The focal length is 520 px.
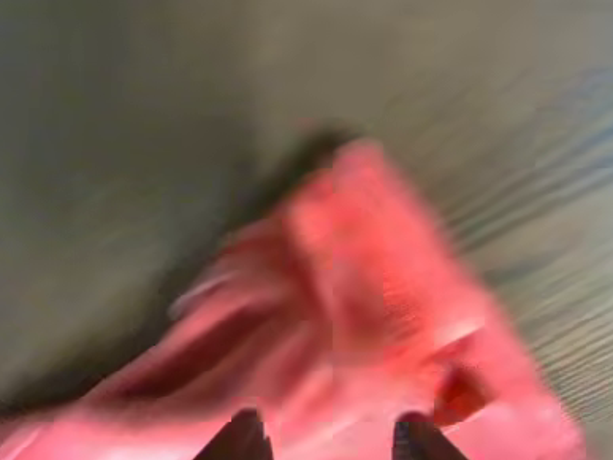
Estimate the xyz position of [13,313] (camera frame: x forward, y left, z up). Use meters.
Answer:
(0.230, 0.129, -0.037)

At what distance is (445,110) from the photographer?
0.143 metres

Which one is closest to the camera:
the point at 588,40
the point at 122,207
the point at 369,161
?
the point at 588,40

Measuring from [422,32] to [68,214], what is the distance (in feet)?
0.474

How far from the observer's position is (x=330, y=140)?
15.6 cm

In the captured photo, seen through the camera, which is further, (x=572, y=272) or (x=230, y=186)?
(x=230, y=186)

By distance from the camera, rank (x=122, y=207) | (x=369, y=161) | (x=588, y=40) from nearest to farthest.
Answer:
(x=588, y=40)
(x=369, y=161)
(x=122, y=207)

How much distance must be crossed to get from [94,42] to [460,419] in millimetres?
171

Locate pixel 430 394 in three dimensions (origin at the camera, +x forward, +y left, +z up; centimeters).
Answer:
(16.1, -4.0, -5.3)

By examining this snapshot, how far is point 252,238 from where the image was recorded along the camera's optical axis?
174 mm

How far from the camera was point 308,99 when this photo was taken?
0.155 meters

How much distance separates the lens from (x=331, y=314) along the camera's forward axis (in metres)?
0.163

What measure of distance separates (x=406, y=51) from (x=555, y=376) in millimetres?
108

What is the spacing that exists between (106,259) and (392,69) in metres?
0.129

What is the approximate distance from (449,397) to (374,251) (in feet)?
0.175

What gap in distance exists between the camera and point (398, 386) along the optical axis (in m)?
0.162

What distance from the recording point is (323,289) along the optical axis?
0.533 ft

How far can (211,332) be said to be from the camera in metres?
0.184

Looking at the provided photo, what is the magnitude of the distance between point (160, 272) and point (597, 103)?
0.152 metres

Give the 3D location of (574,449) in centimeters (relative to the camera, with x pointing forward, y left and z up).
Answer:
(16.0, -8.7, -7.1)

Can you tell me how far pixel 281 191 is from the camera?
16.7cm

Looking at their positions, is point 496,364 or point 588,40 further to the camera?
point 496,364
